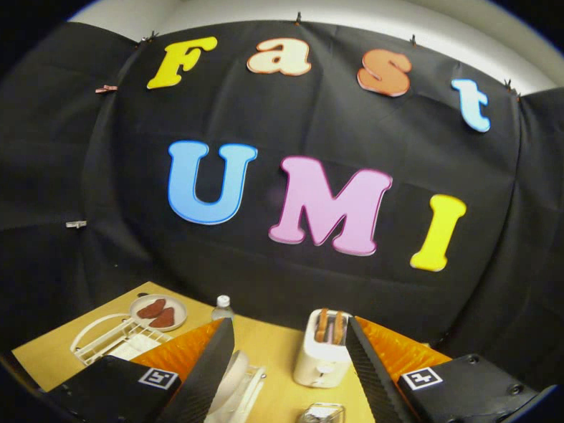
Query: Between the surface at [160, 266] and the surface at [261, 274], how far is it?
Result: Looks like 42.4 cm.
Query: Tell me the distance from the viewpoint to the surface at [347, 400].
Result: Maybe 35.5 cm.
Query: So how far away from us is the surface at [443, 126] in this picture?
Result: Depth: 63.8 cm.
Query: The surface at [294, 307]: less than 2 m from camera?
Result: Yes.
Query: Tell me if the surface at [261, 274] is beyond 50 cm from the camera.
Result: Yes.
